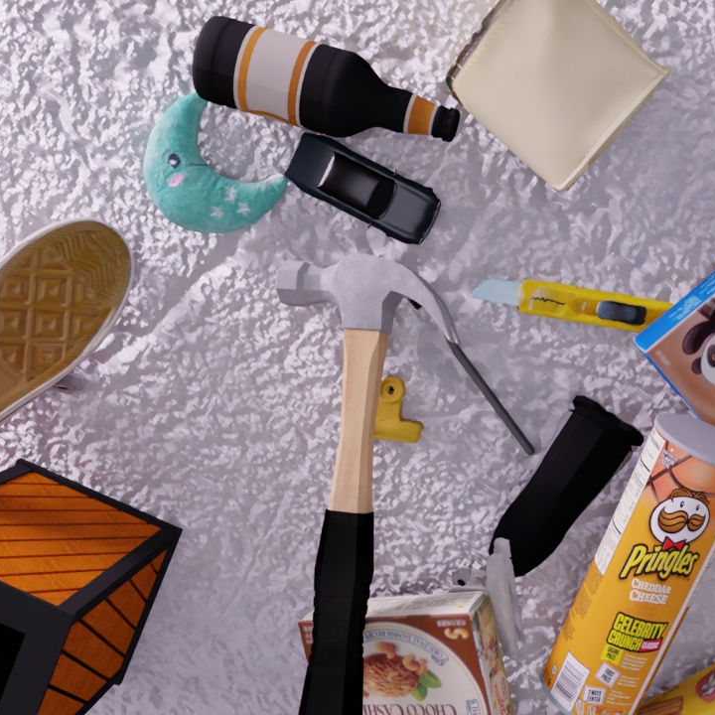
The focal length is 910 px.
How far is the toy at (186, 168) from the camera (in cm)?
66.3
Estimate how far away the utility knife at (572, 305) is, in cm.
66.4
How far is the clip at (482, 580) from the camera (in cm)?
68.5
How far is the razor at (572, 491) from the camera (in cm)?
66.0
